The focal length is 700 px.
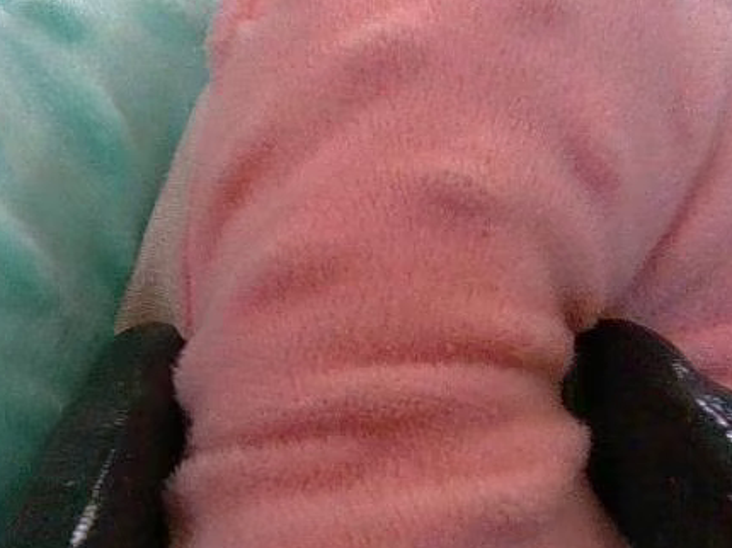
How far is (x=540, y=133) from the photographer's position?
3.18 inches

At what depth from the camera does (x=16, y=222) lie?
3.70 inches

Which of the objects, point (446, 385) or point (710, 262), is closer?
point (446, 385)

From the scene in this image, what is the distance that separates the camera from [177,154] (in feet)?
0.331

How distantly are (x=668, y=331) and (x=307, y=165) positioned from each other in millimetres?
56

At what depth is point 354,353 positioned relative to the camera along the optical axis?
0.068 metres

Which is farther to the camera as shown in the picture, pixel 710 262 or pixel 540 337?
pixel 710 262

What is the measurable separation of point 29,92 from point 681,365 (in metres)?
0.098

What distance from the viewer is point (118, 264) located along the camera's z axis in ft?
0.352

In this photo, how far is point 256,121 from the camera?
85 millimetres

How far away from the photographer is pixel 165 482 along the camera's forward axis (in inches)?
2.81

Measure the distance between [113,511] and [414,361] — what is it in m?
0.032

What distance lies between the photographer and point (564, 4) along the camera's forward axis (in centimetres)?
8.2

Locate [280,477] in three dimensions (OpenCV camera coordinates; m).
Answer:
(-0.008, 0.019, 0.063)

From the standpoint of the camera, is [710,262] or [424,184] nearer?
[424,184]

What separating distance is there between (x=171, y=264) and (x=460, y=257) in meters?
0.041

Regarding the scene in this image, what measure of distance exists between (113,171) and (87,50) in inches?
0.85

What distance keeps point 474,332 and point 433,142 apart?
2.2cm

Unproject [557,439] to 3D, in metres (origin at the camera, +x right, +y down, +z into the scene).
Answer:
(0.020, 0.018, 0.074)

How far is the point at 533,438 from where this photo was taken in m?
0.072

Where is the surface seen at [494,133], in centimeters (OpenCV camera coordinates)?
(1.4, -1.6, 7.9)
